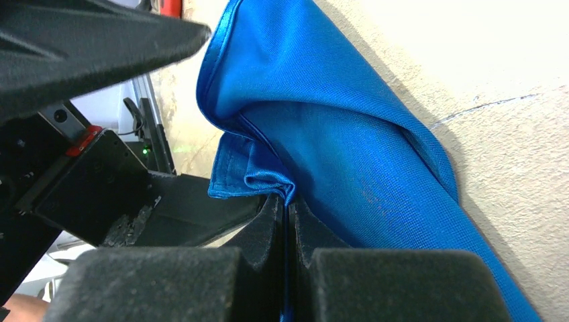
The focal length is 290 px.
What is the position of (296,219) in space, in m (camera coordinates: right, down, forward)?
(0.002, 0.019, 0.101)

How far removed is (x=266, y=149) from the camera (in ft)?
0.467

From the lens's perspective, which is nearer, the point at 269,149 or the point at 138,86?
the point at 269,149

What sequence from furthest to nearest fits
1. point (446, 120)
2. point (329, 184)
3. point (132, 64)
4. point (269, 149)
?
1. point (269, 149)
2. point (329, 184)
3. point (446, 120)
4. point (132, 64)

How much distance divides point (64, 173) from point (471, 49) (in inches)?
6.62

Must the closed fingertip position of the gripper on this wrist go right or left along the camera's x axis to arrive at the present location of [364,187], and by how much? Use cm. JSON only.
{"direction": "right", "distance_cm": 2.9}

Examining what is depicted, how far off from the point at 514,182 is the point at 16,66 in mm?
131

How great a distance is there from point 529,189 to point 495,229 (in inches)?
0.59

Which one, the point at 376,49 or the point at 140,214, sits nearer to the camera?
the point at 376,49

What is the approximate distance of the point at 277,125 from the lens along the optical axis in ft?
0.446

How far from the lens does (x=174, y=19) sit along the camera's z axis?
0.077m

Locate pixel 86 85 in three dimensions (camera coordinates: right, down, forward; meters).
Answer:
(-0.049, -0.019, 0.069)

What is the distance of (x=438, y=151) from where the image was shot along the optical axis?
92 millimetres

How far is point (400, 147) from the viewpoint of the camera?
9.8 cm

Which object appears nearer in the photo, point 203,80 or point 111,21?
point 111,21

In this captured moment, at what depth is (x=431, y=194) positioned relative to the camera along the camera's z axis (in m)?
0.093

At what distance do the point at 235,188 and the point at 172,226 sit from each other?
44 mm

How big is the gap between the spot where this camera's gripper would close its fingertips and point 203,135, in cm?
14.5

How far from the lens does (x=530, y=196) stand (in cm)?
7.8

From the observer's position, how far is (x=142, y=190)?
0.553 feet

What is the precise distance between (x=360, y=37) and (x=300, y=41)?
0.088 feet

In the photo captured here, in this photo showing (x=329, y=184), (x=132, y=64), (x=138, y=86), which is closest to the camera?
(x=132, y=64)

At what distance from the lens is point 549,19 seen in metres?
0.072

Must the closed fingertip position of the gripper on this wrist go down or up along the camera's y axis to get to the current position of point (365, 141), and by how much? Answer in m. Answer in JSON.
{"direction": "up", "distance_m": 0.024}

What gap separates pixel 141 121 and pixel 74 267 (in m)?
0.438

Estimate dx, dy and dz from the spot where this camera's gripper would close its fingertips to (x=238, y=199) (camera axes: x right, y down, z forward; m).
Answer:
(-0.026, 0.003, 0.005)

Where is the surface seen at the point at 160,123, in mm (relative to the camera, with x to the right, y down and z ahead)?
(-173, -56, 385)
